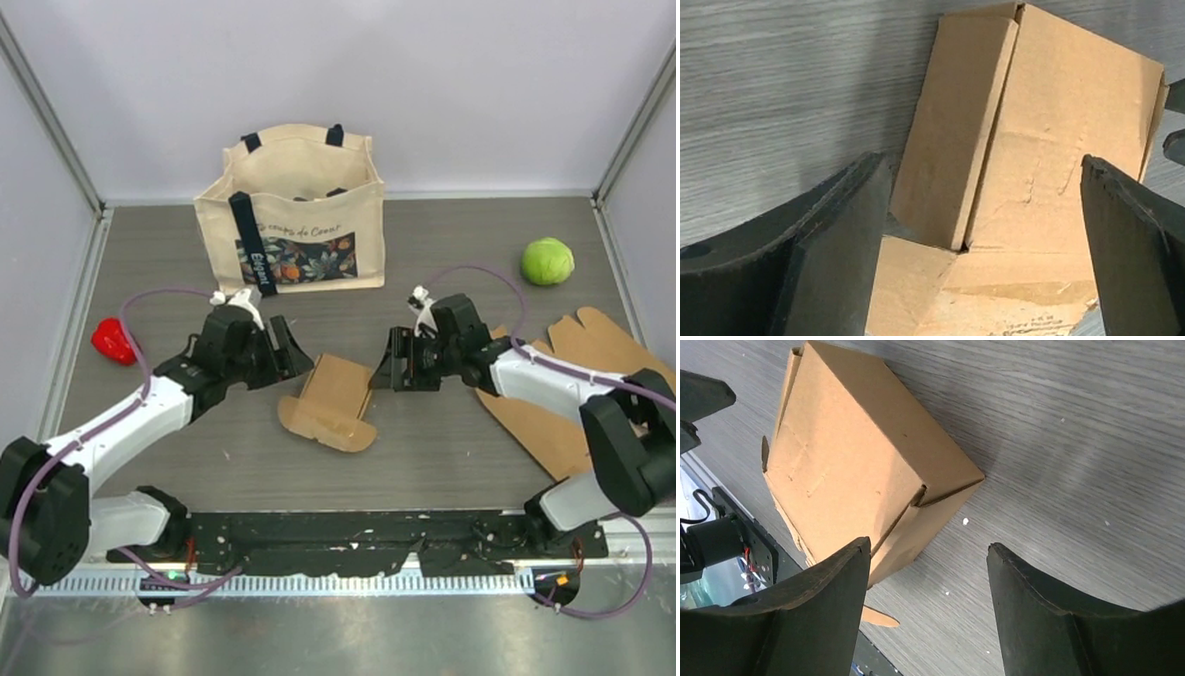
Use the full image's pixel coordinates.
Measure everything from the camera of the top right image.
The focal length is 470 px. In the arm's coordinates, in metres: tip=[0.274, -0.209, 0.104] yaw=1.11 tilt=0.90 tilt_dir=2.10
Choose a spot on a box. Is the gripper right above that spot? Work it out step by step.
Box: pixel (1029, 150)
Going straight down, the gripper lands at: (875, 116)
Gap right in the image ≈ 0.042 m
Gap up in the image ≈ -0.009 m
Image right, in the arm's axes = (cos(yaw), sin(yaw)) = (cos(1.11), sin(1.11)) = (0.445, 0.896)
Image up, in the arm's axes = (-sin(yaw), cos(yaw)) = (-0.896, 0.445)
Move = gap right * image right + gap up * image up = 0.042 * (0.445, 0.896) + (-0.009) * (-0.896, 0.445) = (0.027, 0.034) m
Target = tip + move = (0.274, -0.209) + (0.027, 0.034) = (0.301, -0.175) m
Distance to move = sqrt(0.027^2 + 0.034^2) = 0.043 m
Lined up (within 0.02 m)? 0.043 >= 0.02, so no
